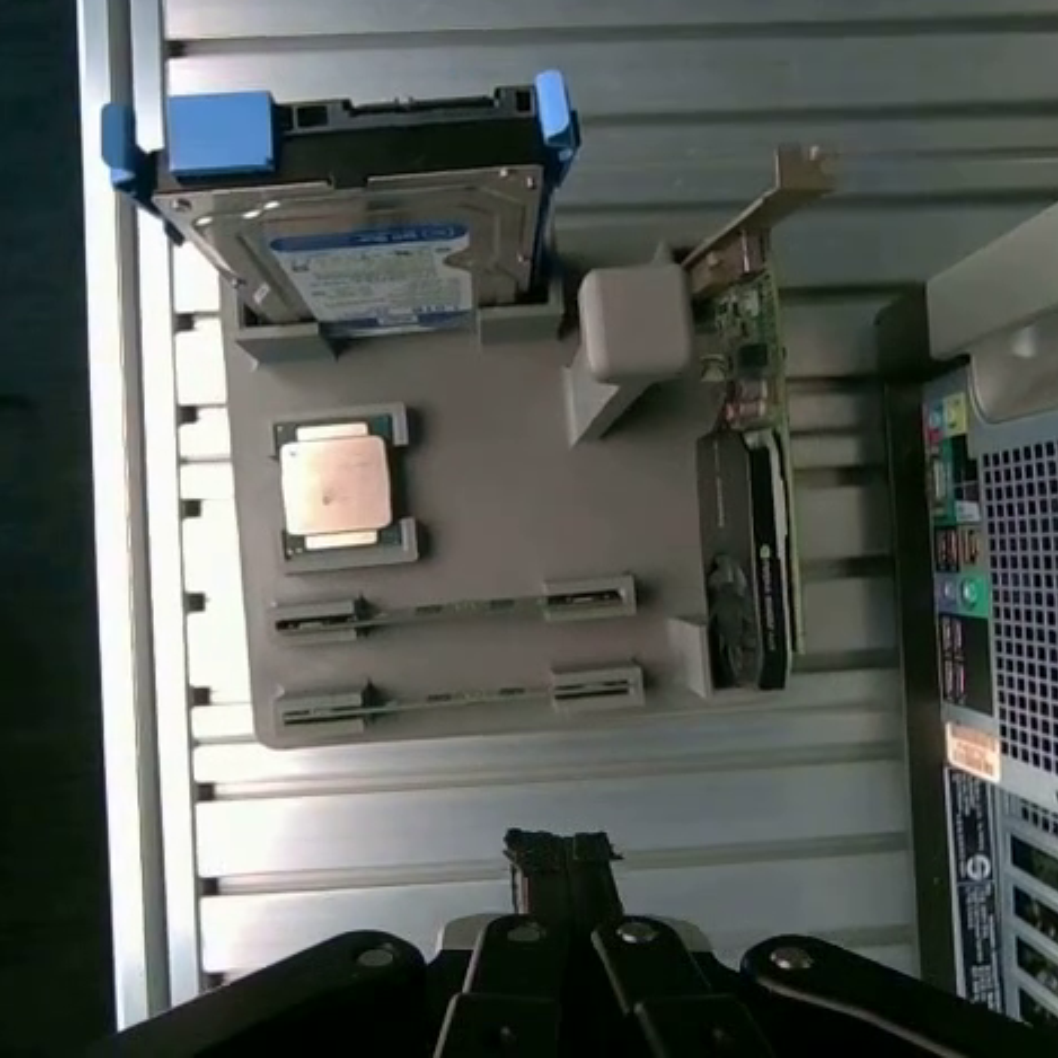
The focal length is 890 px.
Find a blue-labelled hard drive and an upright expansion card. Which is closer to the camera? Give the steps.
Blue-labelled hard drive: pixel (373, 258), depth: about 27.4 cm
Upright expansion card: pixel (747, 551), depth: about 30.3 cm
Depths: 27.4 < 30.3
Closer to the camera: blue-labelled hard drive
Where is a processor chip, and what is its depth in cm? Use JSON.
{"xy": [341, 481], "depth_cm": 35.4}
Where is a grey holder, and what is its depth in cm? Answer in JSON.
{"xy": [477, 495], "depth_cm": 36.7}
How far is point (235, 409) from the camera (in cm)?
36.9
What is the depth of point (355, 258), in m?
0.27
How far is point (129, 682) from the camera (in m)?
0.37
